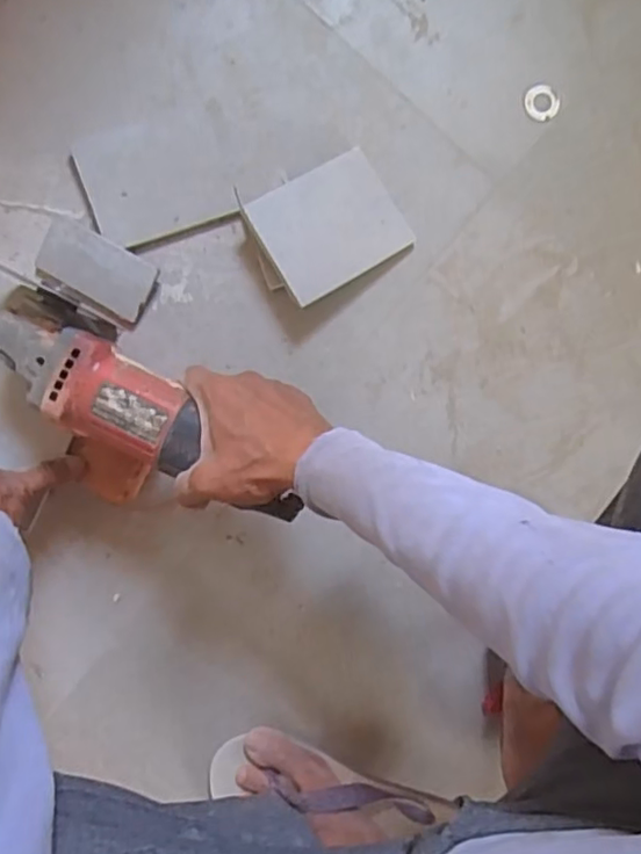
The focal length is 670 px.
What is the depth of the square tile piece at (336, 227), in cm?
56.0
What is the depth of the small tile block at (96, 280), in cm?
55.8
